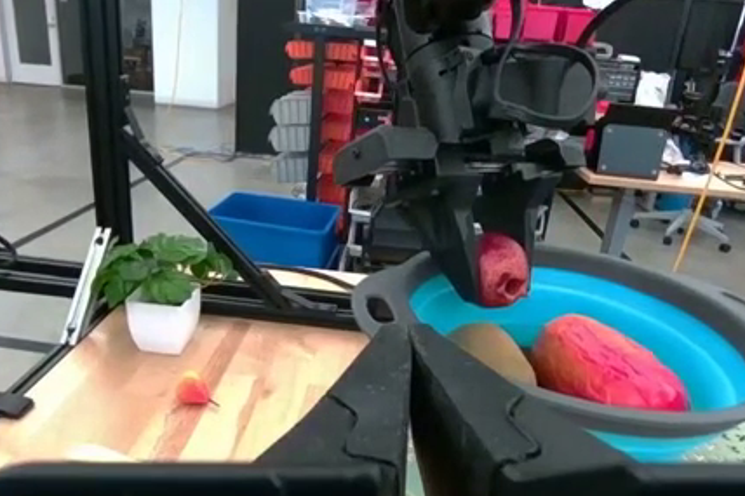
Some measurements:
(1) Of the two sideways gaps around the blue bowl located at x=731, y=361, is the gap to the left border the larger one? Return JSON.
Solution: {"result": "yes"}
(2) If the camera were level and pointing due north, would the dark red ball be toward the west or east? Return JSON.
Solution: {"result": "east"}
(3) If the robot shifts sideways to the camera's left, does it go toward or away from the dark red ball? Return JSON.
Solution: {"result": "away from"}
